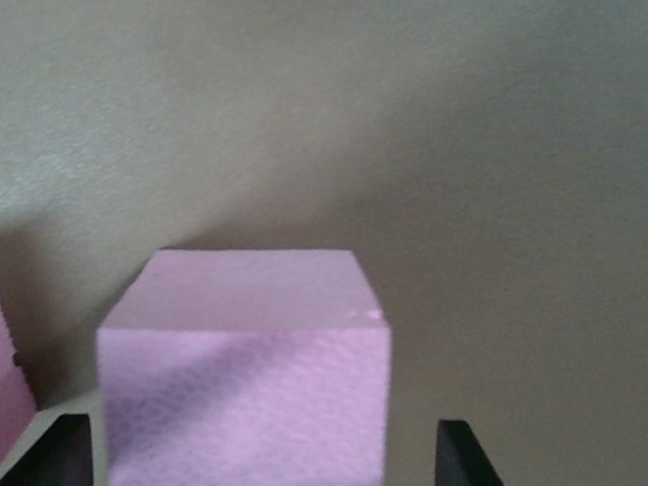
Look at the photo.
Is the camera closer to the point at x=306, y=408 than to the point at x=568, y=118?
yes
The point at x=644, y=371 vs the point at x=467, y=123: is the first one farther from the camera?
yes
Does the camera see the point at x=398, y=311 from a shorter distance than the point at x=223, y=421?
no
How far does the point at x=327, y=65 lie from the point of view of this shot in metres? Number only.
0.17
